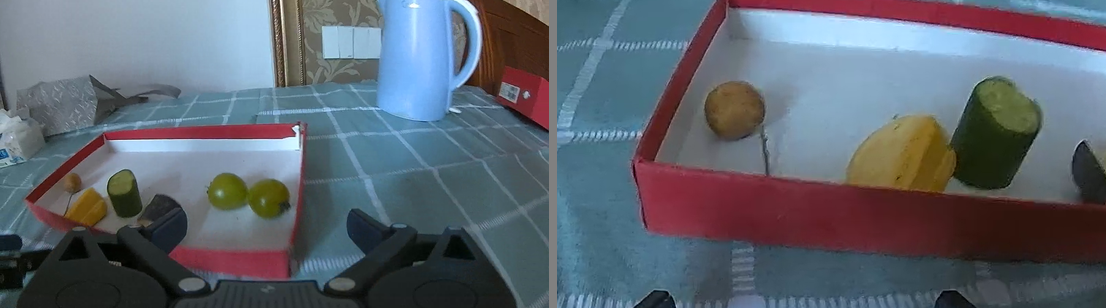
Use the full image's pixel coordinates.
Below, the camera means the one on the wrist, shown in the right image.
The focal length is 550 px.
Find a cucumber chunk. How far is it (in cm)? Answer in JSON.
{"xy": [998, 134], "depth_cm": 21.5}
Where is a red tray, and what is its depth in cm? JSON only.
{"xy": [958, 225], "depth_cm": 18.7}
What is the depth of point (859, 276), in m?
0.193
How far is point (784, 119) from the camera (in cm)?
26.8
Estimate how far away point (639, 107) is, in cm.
27.3
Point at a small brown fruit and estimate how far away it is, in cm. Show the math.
Location: (735, 109)
Edge pixels: (705, 119), (763, 100)
Size in pixels = √((763 − 705)² + (119 − 100)²) = 61 px
Physical size ≈ 2.7 cm
Depth = focal length × physical size / size in pixels = 550 × 2.7 / 61 = 24.3 cm
